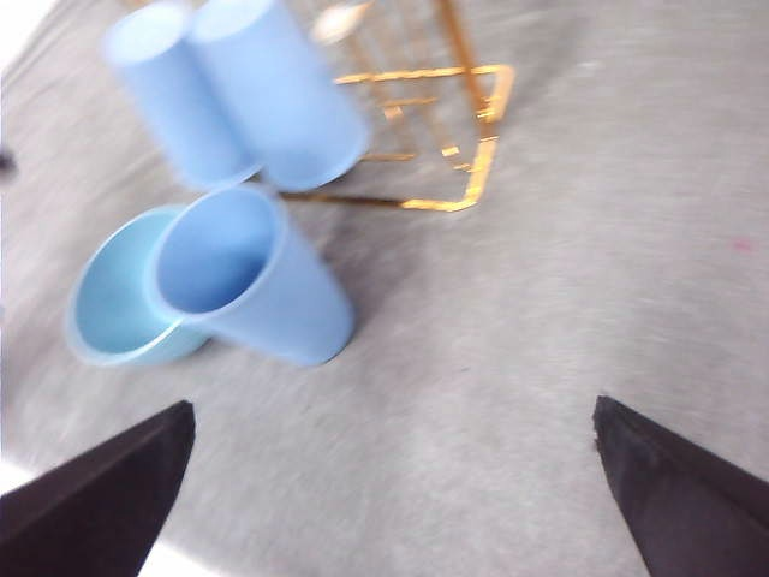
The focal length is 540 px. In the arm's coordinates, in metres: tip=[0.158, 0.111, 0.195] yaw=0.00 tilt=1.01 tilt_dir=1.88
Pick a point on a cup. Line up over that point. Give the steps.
Cup: pixel (258, 290)
Spot straight below the gripper: (554, 531)
Error right in the image ≈ -0.105 m
Error up in the image ≈ 0.098 m
Image right, in the arm's axes = (cos(yaw), sin(yaw)) = (cos(0.00), sin(0.00)) = (1.000, 0.000)
Image up, in the arm's axes = (-sin(yaw), cos(yaw)) = (0.000, 1.000)
Move = error right · image right + error up · image up = -0.105 · (1.000, 0.000) + 0.098 · (0.000, 1.000) = (-0.105, 0.098) m
New position = tip + move = (0.158, 0.111) + (-0.105, 0.098) = (0.053, 0.209) m
Length of the move = √((-0.105)² + 0.098²) = 0.144 m
Lined up already (within 0.02 m)? 0.144 ≥ 0.02, so no
